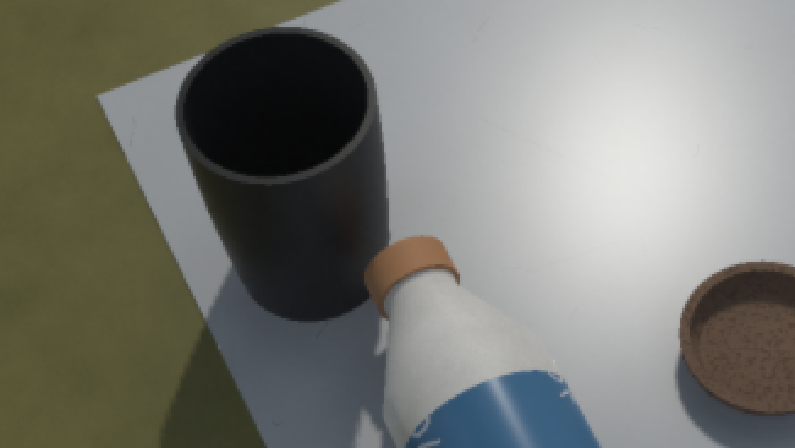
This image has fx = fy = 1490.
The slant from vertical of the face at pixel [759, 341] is 90 deg.
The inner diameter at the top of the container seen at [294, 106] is 5.9 cm.
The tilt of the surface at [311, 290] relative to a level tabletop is 86 deg.
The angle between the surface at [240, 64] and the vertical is 0 deg.
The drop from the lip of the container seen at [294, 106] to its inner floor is 8.4 cm.
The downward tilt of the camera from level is 54 deg.
